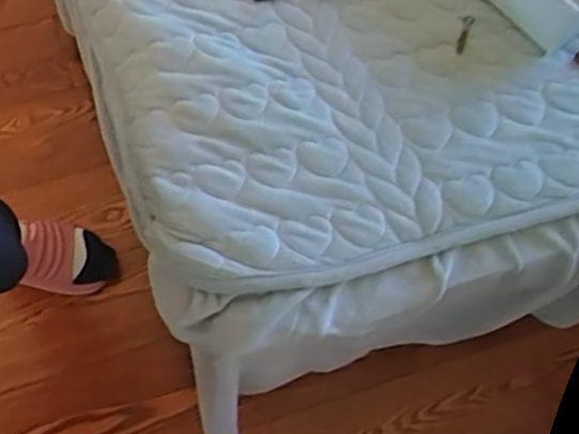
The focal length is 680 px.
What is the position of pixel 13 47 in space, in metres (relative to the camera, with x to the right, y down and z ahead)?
(-0.459, -0.282, 1.076)

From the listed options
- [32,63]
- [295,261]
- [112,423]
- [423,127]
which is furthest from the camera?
[32,63]

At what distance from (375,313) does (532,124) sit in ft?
0.72

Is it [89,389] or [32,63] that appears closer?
[89,389]

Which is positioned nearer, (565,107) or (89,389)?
(565,107)

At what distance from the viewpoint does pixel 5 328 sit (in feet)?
3.07

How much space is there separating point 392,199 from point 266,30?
19.5 cm

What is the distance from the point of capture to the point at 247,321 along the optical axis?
1.707 feet

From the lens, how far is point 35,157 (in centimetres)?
101.8

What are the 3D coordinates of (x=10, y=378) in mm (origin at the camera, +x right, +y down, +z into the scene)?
(-390, 227, 917)

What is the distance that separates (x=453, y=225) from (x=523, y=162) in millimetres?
88

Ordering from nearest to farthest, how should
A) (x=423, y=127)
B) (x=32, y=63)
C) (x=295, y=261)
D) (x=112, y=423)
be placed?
(x=295, y=261)
(x=423, y=127)
(x=112, y=423)
(x=32, y=63)

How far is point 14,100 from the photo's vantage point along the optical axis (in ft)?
3.44

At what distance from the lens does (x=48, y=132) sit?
3.386 ft

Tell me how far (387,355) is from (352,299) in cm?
48.3

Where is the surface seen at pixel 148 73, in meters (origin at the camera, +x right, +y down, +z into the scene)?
(-0.124, -0.126, 0.582)

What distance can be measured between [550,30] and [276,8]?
25.5 centimetres

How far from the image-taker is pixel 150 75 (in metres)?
0.58

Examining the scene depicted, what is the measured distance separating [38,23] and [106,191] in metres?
0.33

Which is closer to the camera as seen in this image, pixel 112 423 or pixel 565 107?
pixel 565 107

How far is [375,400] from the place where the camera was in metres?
0.98

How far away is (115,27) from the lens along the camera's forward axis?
61.1cm

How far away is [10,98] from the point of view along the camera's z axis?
3.443ft
